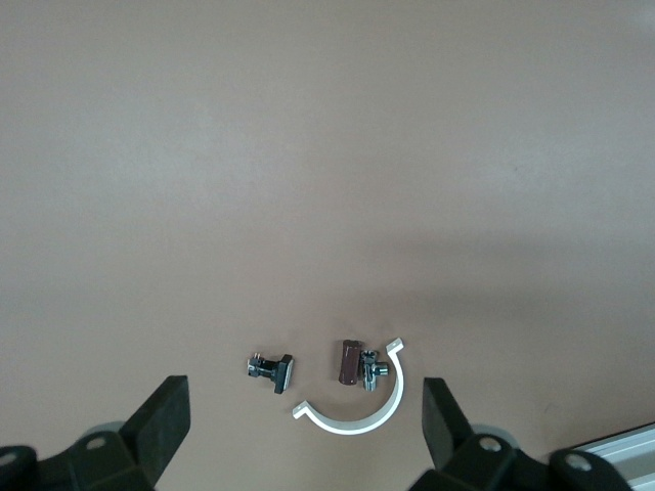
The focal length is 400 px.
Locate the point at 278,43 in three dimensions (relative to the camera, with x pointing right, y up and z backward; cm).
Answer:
(-7.2, 28.6, -54.5)

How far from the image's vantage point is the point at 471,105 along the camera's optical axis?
0.56m

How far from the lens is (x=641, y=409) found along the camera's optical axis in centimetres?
63.5

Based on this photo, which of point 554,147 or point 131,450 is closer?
point 131,450

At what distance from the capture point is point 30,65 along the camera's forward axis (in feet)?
1.77

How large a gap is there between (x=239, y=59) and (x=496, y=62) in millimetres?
361

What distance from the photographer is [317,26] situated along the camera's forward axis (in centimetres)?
54.4

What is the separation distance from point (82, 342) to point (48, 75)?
15.09 inches

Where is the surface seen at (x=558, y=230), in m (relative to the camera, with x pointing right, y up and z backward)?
(0.342, 0.029, -0.593)

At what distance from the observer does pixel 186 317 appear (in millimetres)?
593

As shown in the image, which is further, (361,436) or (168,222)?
(361,436)

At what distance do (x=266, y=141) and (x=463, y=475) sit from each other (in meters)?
0.53

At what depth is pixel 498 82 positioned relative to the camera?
0.56 meters

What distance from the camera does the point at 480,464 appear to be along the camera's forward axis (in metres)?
0.10

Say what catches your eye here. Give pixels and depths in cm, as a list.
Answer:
- clamp (357, 427): 60.8 cm

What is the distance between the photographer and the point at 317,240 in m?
0.58

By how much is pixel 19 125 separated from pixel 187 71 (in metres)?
0.25

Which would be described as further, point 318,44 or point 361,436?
point 361,436
